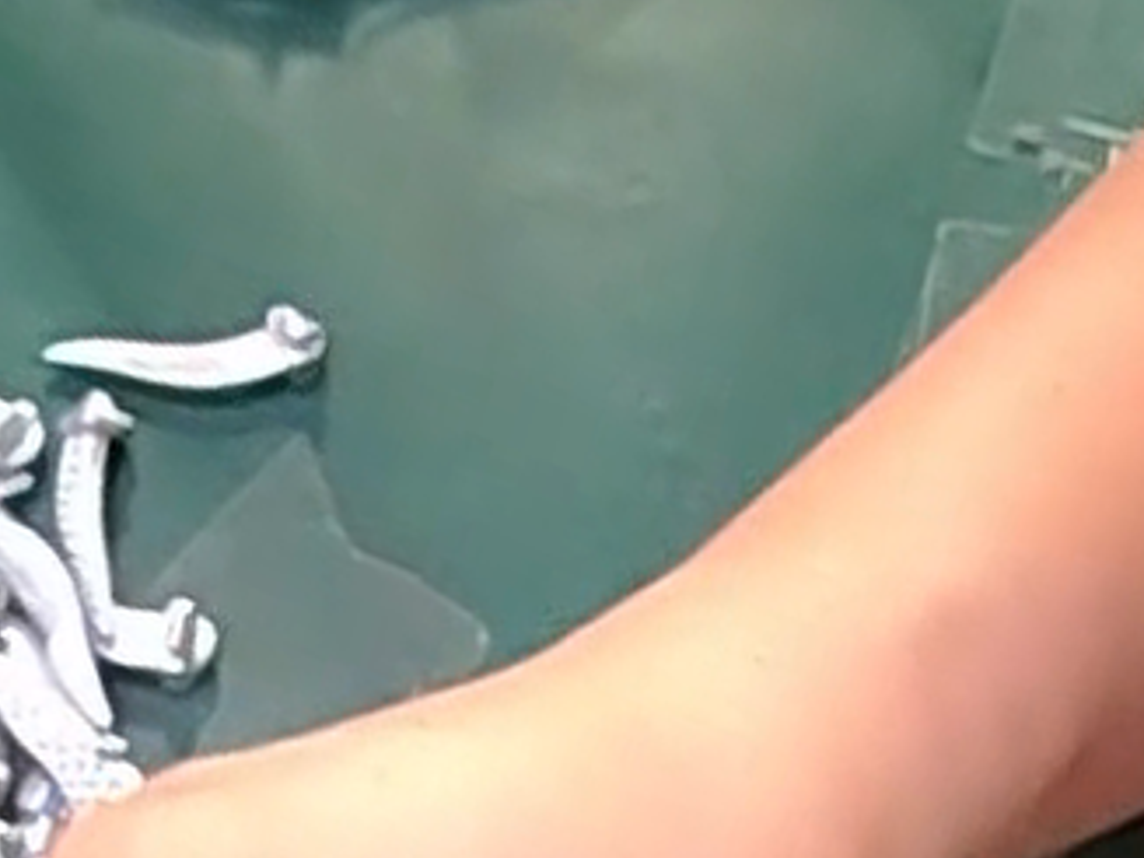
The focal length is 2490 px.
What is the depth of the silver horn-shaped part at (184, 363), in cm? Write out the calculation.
Edge pixels: (52, 370), (323, 326)
Actual span ≈ 3.9 cm
Span in pixels = √((323 - 52)² + (370 - 326)²) = 275 px
Depth = focal length · actual span / span in pixels = 2490 · 3.9 / 275 = 35.3 cm
